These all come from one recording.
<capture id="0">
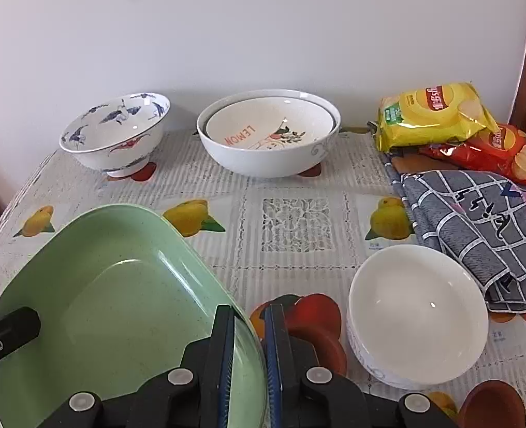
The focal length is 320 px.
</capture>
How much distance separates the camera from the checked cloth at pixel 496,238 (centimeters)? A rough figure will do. 29 cm
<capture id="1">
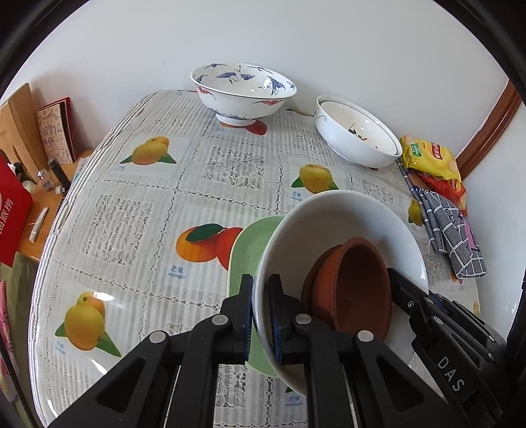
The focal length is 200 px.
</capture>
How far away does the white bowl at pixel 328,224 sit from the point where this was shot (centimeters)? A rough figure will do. 13 cm
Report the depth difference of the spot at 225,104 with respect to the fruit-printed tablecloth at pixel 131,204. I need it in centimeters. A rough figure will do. 4 cm
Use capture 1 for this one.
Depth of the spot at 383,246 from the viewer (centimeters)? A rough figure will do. 13 cm
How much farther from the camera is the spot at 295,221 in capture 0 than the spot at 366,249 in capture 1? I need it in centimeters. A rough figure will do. 25 cm
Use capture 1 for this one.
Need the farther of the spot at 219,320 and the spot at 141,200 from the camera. the spot at 141,200
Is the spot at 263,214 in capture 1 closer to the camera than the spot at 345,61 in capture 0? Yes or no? yes
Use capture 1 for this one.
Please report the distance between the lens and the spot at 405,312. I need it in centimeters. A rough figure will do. 10 cm
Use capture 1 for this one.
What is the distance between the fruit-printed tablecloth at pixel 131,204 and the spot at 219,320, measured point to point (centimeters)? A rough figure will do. 20 cm
